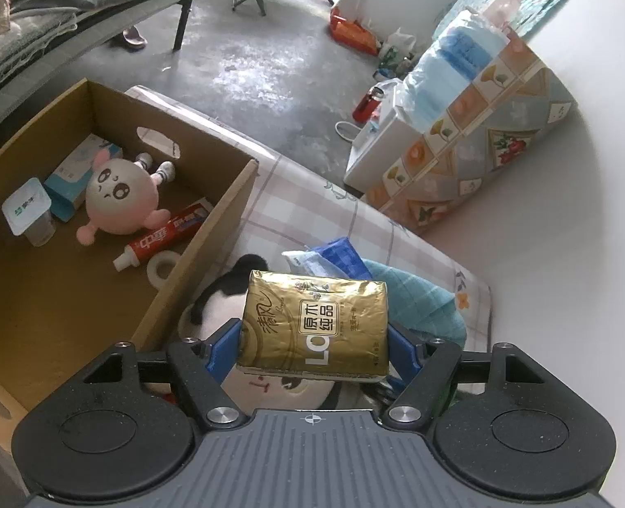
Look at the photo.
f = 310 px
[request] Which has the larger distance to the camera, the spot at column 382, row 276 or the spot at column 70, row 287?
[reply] spot at column 382, row 276
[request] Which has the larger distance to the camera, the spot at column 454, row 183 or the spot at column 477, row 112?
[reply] spot at column 454, row 183
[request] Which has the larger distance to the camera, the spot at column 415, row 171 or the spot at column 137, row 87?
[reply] spot at column 415, row 171
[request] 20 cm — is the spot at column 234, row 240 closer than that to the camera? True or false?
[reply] false
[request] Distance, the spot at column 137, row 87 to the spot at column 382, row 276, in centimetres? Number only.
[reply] 52.0
